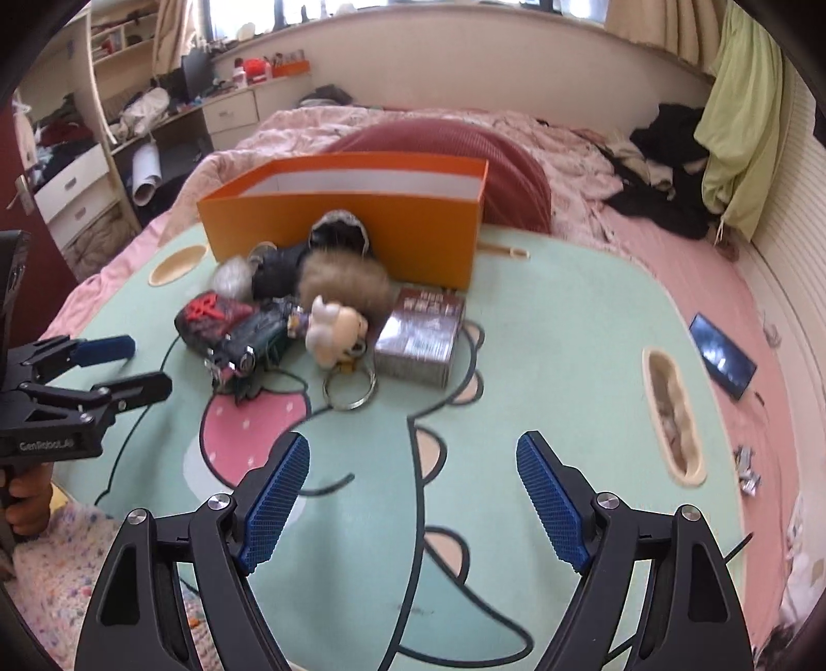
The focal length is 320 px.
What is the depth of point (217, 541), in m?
0.05
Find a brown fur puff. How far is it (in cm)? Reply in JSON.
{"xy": [346, 281], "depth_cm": 16.6}
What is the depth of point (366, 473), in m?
0.13
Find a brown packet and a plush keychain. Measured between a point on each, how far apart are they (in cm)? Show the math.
Brown packet: at (421, 330), depth ≈ 16.7 cm
Plush keychain: at (333, 327), depth ≈ 14.8 cm
Offset across the image ≈ 4.2 cm
Depth offset = 16.7 - 14.8 = 1.9 cm
Straight-line distance = √(offset across the image² + depth offset²) = √(4.2² + 1.9²) = 4.6 cm
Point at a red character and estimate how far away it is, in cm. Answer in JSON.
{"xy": [209, 309], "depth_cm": 17.0}
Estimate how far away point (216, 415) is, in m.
0.15
